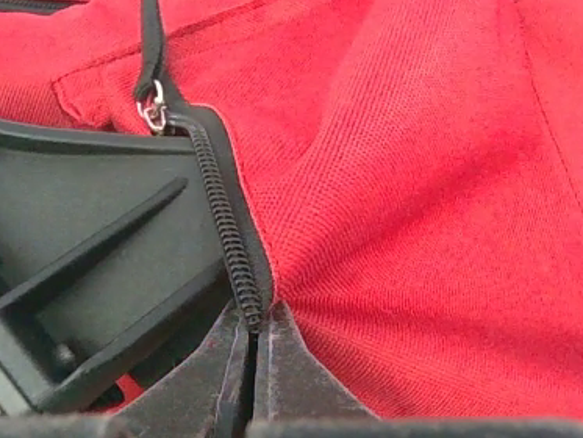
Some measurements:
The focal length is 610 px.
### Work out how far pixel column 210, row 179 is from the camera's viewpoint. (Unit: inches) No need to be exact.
about 5 in

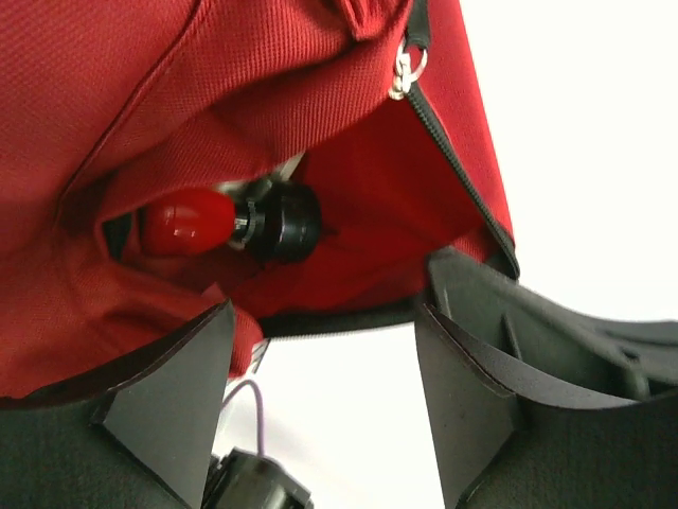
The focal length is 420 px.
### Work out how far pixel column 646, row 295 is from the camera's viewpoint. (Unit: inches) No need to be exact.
about 23 in

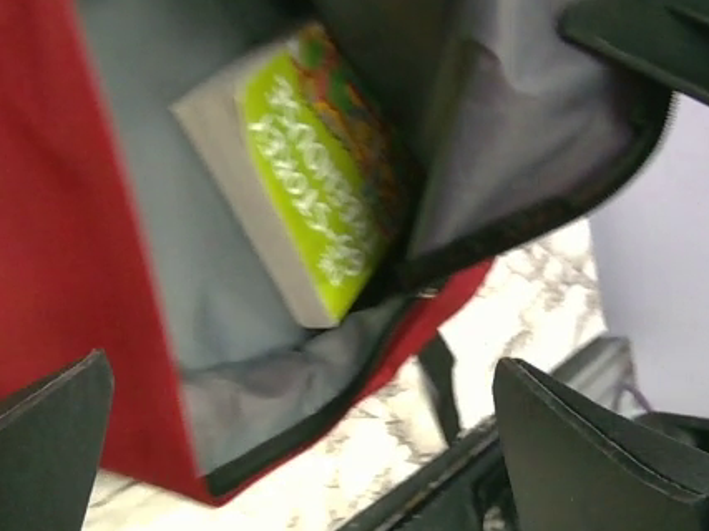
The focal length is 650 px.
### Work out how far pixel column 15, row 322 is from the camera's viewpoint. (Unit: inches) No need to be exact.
about 8 in

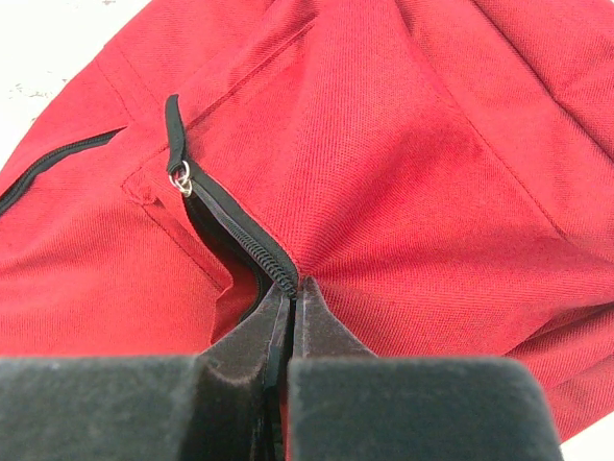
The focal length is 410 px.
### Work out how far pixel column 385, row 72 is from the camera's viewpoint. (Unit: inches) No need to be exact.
about 7 in

